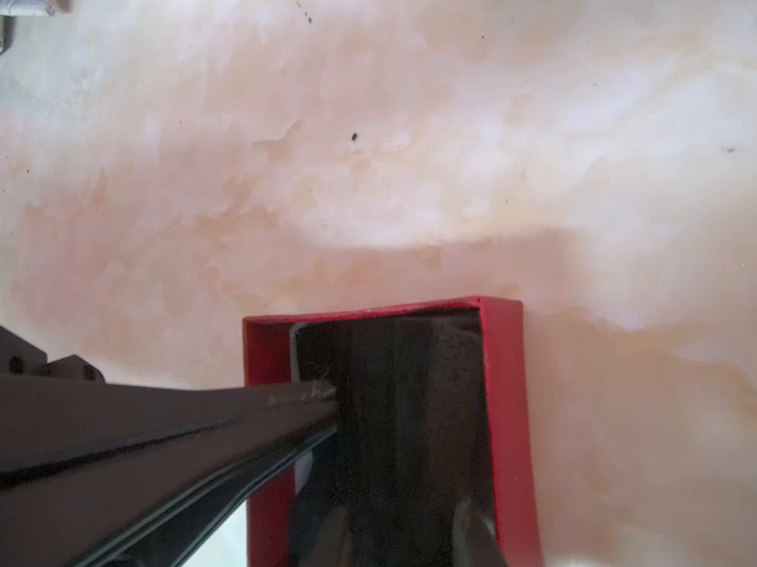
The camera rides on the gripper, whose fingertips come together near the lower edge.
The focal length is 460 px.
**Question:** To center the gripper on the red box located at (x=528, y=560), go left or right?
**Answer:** Right.

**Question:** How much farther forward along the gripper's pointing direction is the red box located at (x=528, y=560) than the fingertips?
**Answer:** 0.9 centimetres.

